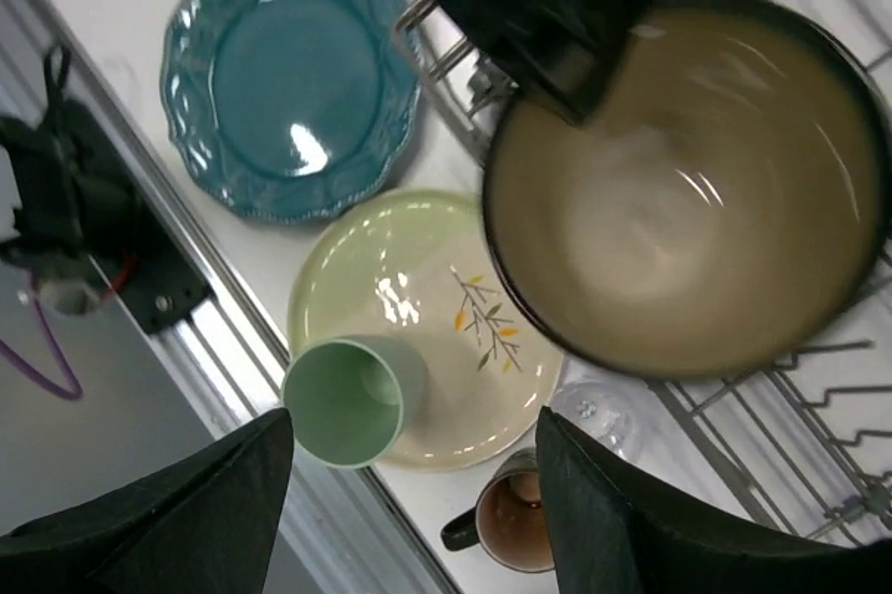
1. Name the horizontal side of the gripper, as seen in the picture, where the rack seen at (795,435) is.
right
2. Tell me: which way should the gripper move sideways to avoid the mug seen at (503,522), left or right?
left
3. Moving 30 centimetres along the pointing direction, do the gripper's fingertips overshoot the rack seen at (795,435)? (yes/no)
yes
